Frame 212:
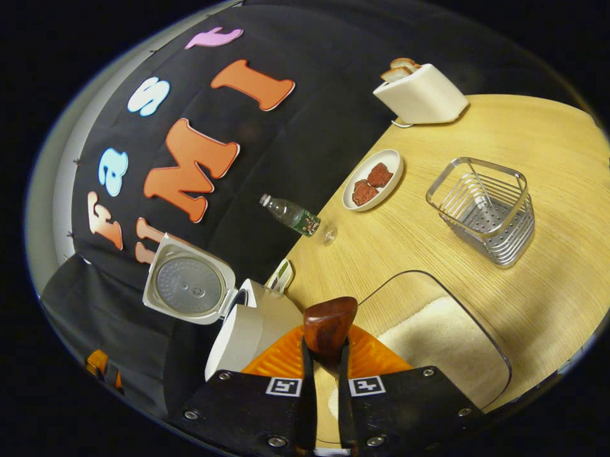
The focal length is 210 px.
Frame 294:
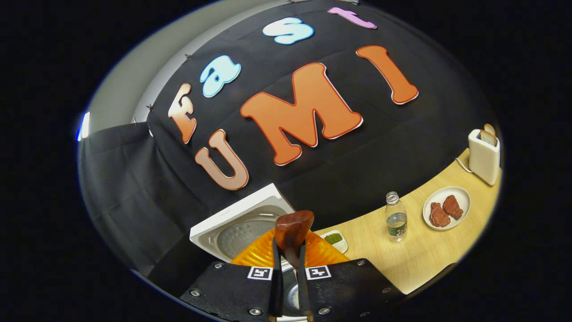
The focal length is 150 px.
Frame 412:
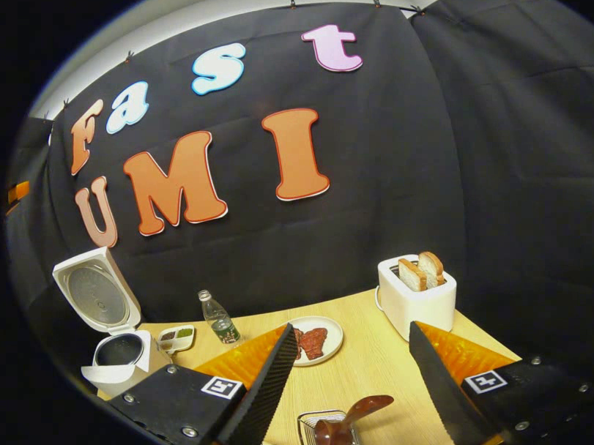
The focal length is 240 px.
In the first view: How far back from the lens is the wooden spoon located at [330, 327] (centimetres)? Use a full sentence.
The z-distance from the camera to the wooden spoon located at [330, 327] is 8.7 cm.
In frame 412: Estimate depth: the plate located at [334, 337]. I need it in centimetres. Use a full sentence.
The distance between the lens and the plate located at [334, 337] is 50.3 cm.
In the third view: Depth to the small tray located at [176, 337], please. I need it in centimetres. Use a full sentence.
The small tray located at [176, 337] has a depth from the camera of 63.9 cm.
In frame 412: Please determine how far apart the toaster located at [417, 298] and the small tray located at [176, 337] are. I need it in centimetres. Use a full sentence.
The distance from the toaster located at [417, 298] to the small tray located at [176, 337] is 76.0 cm.
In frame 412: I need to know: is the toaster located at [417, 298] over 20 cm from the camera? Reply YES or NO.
YES
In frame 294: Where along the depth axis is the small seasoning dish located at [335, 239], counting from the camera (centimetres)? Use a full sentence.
The small seasoning dish located at [335, 239] has a depth from the camera of 46.3 cm.
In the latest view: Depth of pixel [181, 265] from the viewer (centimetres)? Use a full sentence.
Pixel [181, 265] has a depth from the camera of 73.4 cm.
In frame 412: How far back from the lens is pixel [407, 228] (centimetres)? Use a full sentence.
The range from the camera to pixel [407, 228] is 72.0 cm.
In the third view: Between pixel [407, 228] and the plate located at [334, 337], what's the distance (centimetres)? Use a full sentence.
Measured point to point, pixel [407, 228] and the plate located at [334, 337] are 46.5 cm apart.
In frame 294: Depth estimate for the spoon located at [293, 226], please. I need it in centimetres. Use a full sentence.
The range from the camera to the spoon located at [293, 226] is 8.8 cm.
